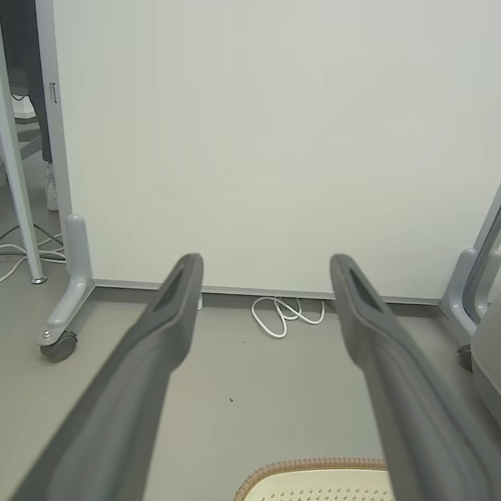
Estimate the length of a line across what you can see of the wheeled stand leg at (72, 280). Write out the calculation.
True size ≈ 28.1 cm
Opposite edges: (52, 359), (86, 231)
Size in pixels = √((86 − 52)² + (359 − 231)²) = 132 px
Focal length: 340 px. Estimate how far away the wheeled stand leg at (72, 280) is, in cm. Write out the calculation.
Depth = focal length × true size / size in pixels = 340 × 28.1 / 132 = 72.4 cm
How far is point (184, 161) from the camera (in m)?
0.718
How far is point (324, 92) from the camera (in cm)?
67.8
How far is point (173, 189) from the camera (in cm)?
74.3
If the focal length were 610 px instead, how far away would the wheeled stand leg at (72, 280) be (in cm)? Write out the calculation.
Depth = focal length × true size / size in pixels = 610 × 28.1 / 132 = 129.9 cm
